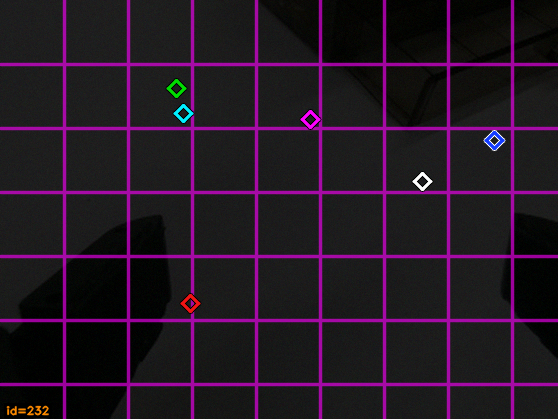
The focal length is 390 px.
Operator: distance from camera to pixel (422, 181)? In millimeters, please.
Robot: 169 mm
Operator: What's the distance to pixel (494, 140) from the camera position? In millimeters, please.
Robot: 186 mm
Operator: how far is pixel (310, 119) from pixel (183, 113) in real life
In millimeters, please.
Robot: 63 mm
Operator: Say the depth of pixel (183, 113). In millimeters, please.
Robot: 193 mm
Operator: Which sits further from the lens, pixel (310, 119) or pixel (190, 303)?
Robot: pixel (310, 119)
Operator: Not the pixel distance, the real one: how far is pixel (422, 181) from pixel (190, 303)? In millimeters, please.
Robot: 110 mm
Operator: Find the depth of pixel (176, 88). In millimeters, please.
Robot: 205 mm
